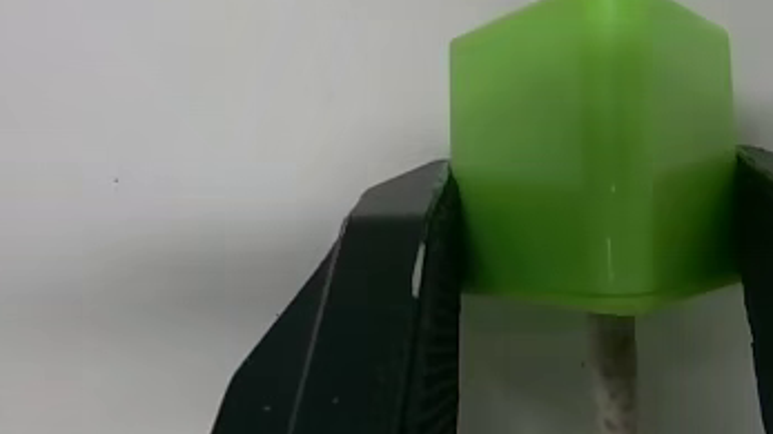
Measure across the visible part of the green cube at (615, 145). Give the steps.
Actual span: about 3.0 cm
Opposite edges: (453, 147), (734, 144)
Span in the image = sqrt((734 - 453)^2 + (147 - 144)^2) = 281 px
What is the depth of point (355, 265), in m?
0.072
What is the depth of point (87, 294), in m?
0.101
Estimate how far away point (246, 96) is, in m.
0.105
